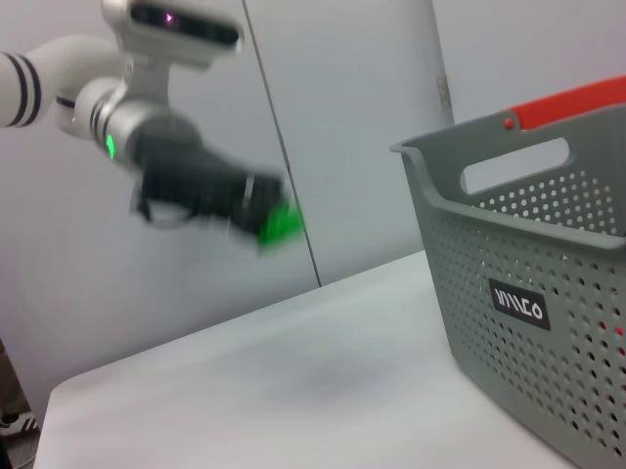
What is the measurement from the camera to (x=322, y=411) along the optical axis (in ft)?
1.631

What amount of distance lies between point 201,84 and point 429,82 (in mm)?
313

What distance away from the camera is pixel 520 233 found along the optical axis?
1.042 feet

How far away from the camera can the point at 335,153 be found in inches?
31.76

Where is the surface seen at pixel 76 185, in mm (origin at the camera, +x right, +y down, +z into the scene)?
(-292, -63, 720)

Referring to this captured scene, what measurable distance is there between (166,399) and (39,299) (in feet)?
0.814

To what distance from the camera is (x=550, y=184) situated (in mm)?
548

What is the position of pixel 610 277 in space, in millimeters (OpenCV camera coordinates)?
(134, 19, 274)

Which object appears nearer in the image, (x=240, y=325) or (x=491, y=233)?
(x=491, y=233)

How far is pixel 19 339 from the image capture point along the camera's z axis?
73.5cm

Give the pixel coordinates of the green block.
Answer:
[282,223]

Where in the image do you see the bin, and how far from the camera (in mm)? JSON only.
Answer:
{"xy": [528, 294], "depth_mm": 339}

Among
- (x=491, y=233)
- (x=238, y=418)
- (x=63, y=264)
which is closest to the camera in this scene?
(x=491, y=233)

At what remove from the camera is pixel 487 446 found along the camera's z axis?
1.326 feet

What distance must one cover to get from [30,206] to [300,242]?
33.7 centimetres

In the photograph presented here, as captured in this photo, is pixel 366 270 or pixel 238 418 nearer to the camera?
pixel 238 418

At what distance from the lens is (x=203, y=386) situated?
0.604 m

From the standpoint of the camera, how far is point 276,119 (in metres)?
0.775

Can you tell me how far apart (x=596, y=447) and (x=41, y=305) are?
25.14 inches
